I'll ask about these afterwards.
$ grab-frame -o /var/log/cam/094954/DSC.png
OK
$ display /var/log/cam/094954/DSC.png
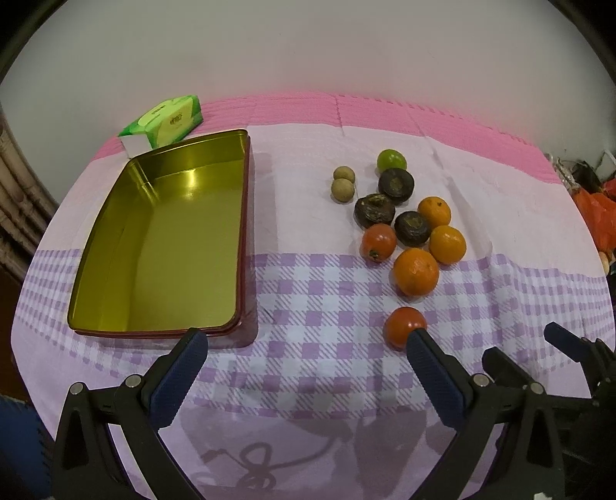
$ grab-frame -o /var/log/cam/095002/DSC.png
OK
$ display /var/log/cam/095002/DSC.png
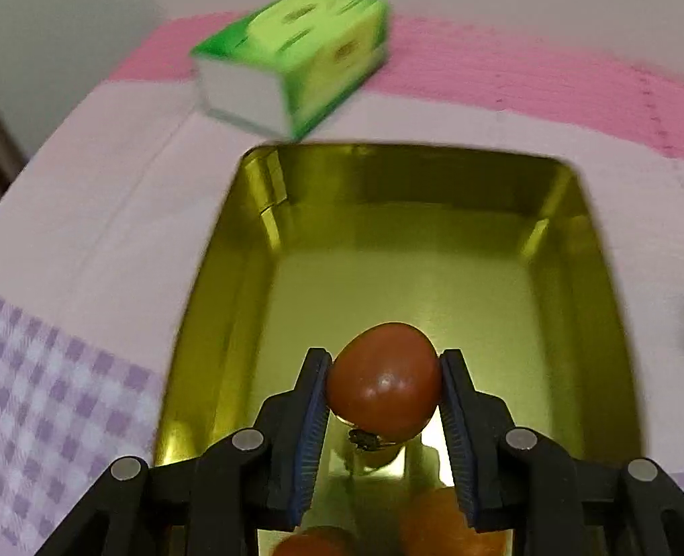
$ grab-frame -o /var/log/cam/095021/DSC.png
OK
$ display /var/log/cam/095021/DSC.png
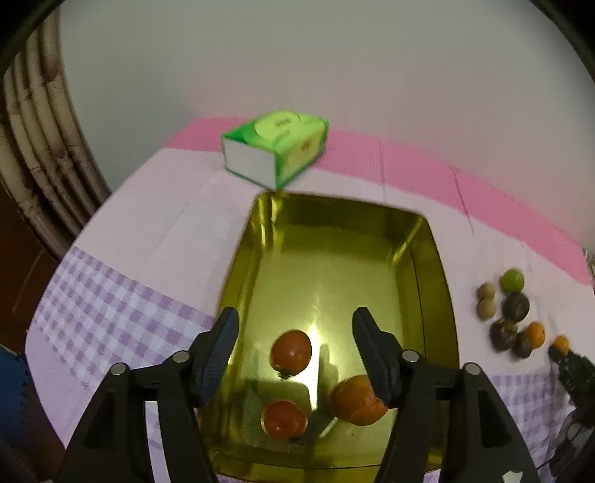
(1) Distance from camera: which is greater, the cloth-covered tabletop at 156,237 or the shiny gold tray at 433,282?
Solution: the cloth-covered tabletop
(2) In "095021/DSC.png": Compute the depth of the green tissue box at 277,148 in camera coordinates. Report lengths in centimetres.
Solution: ~24.2 centimetres
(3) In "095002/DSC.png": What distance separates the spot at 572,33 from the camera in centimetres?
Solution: ~31.4 centimetres
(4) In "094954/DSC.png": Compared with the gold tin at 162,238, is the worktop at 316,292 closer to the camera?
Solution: yes
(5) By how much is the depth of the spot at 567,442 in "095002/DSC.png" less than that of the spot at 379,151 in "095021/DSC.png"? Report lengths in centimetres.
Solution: 21.0 centimetres
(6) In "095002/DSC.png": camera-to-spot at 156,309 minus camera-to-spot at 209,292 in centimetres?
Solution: ~3.9 centimetres
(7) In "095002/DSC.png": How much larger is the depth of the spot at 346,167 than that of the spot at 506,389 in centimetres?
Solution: ~3.5 centimetres
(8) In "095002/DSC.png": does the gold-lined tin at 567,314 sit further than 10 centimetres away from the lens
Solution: yes
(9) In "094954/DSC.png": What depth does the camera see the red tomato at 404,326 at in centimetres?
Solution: ~15.3 centimetres
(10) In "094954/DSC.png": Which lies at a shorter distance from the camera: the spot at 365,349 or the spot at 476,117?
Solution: the spot at 365,349
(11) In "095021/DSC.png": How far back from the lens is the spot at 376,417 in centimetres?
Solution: ~11.8 centimetres
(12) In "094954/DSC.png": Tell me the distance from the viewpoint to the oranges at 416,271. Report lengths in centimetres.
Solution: ~16.8 centimetres
